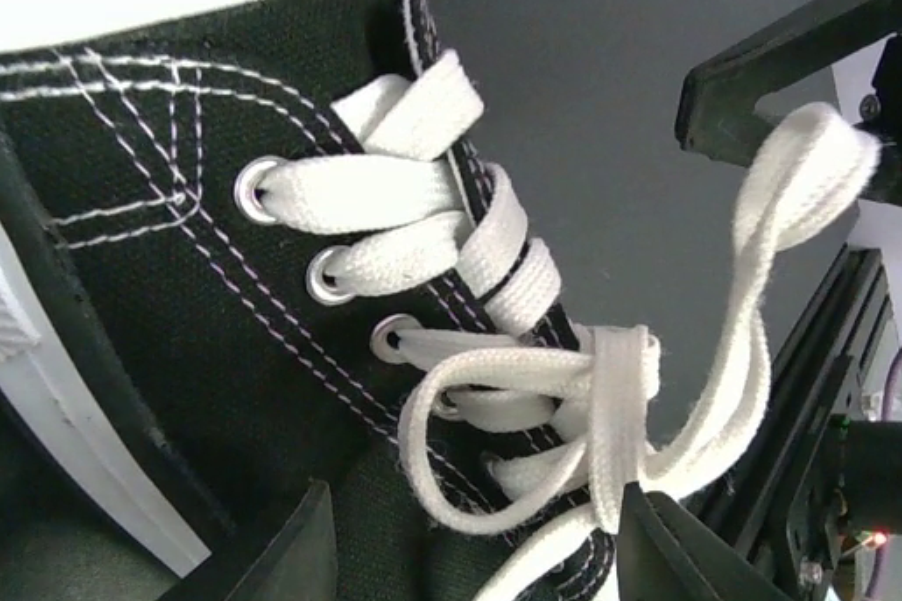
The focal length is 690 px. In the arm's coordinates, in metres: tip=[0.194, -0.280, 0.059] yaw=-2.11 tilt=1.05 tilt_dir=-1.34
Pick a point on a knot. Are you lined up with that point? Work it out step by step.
Knot: pixel (617, 433)
Where the gripper would land if lowered vertically: (451, 524)
Error right in the picture ≈ 0.019 m
Error up in the picture ≈ 0.013 m
Picture right, in the arm's axes = (cos(yaw), sin(yaw)) = (cos(-2.11), sin(-2.11)) = (-0.513, -0.858)
Picture up, in the arm's axes = (-sin(yaw), cos(yaw)) = (0.858, -0.513)
Move = error right * picture right + error up * picture up = 0.019 * (-0.513, -0.858) + 0.013 * (0.858, -0.513) = (0.001, -0.023) m
New position = tip + move = (0.194, -0.280) + (0.001, -0.023) = (0.195, -0.303) m
Distance to move = sqrt(0.001^2 + (-0.023)^2) = 0.023 m
Lined up (within 0.02 m)? 0.023 >= 0.02, so no
